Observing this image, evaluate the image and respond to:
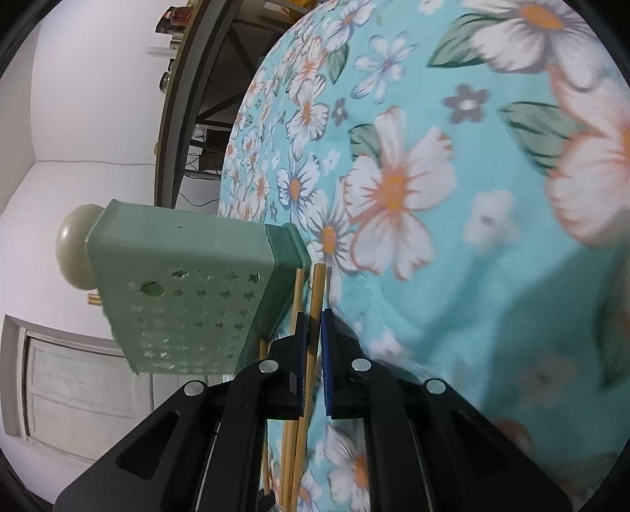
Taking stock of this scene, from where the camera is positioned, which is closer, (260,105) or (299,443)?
(299,443)

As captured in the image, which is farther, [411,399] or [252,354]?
[252,354]

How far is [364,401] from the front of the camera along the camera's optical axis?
0.067 metres

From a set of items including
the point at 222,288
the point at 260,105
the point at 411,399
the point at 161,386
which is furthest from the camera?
the point at 161,386

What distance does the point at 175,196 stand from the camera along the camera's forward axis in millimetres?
1006

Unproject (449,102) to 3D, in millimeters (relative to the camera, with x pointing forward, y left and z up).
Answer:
(62, -49, 56)

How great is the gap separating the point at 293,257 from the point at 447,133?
11.7 centimetres

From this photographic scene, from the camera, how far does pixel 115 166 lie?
1643 millimetres

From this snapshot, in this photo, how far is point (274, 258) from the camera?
152mm

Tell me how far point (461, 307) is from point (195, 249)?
0.131 metres

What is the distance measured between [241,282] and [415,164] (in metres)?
0.119

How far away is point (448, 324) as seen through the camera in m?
0.063

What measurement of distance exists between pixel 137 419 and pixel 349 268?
1741 mm

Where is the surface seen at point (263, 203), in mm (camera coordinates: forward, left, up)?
(240, 49, 59)

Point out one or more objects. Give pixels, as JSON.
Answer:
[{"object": "white wall", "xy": [79, 117]}]

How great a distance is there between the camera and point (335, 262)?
12.2 centimetres

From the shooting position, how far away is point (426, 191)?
0.074 m

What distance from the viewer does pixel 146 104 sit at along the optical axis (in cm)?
133.4
